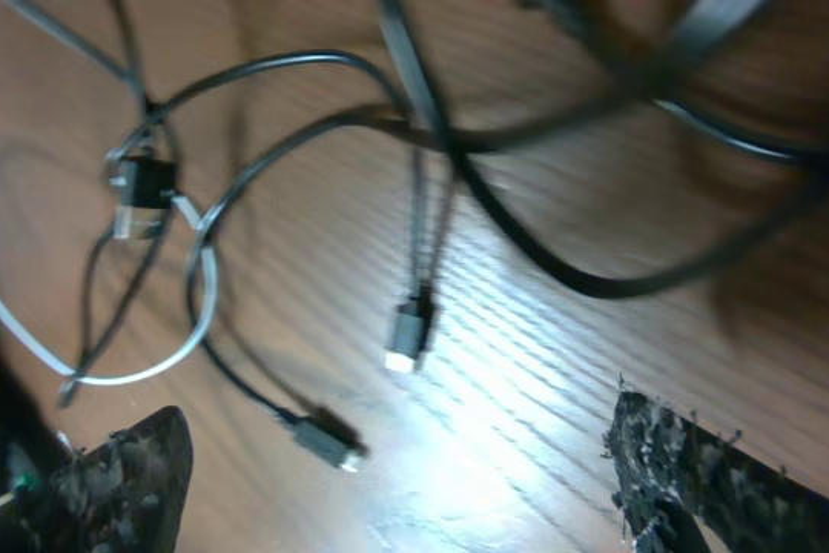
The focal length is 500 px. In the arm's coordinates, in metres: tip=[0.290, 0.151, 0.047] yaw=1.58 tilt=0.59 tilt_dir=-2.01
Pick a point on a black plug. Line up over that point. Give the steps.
Black plug: pixel (413, 317)
Going straight down, the gripper lands at: (495, 360)
Error right in the picture ≈ -0.025 m
Error up in the picture ≈ 0.010 m
Picture right, in the arm's axes = (cos(yaw), sin(yaw)) = (cos(1.58), sin(1.58)) = (-0.009, 1.000)
Picture up, in the arm's axes = (-sin(yaw), cos(yaw)) = (-1.000, -0.009)
Move = error right × picture right + error up × picture up = -0.025 × (-0.009, 1.000) + 0.010 × (-1.000, -0.009) = (-0.010, -0.025) m
New position = tip + move = (0.290, 0.151) + (-0.010, -0.025) = (0.280, 0.126) m
Length of the move = √((-0.010)² + (-0.025)²) = 0.027 m
Lined up before moving (within 0.02 m)? 0.027 ≥ 0.02, so no
